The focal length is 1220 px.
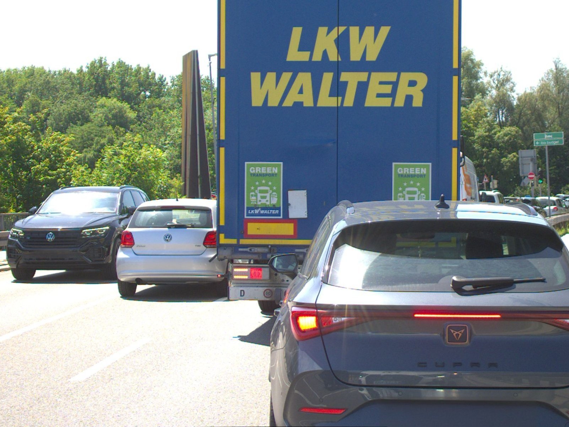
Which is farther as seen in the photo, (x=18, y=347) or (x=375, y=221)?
(x=18, y=347)

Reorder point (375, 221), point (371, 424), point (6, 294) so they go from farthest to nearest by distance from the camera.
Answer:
point (6, 294) → point (375, 221) → point (371, 424)

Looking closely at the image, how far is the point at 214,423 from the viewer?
804cm

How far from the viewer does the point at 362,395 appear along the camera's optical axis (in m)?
5.31

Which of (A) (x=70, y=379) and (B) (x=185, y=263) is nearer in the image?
(A) (x=70, y=379)

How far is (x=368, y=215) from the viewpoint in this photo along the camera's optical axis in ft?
21.3

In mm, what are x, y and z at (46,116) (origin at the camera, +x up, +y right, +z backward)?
(3879, -9613, -49223)

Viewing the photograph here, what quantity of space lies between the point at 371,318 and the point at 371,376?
25 centimetres

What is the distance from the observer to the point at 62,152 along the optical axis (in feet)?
159

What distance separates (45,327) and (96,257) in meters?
7.72

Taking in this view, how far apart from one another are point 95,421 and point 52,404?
83 centimetres

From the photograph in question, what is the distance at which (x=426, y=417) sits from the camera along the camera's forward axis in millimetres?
5262

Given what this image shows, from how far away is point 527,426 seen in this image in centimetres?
515

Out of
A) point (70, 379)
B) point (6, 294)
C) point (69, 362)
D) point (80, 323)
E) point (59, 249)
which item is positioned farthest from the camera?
point (59, 249)

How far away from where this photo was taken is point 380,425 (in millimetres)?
5313

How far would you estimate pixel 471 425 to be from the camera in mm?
5243

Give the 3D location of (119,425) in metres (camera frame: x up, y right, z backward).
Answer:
(-1.38, -1.08, -8.02)

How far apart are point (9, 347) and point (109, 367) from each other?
74.4 inches

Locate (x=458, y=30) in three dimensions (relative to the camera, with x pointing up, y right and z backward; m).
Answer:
(1.87, 1.79, -12.51)

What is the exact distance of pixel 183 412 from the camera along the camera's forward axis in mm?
8534

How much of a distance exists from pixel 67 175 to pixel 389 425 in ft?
139

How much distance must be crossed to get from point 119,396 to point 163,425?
108 centimetres

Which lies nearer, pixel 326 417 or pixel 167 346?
pixel 326 417
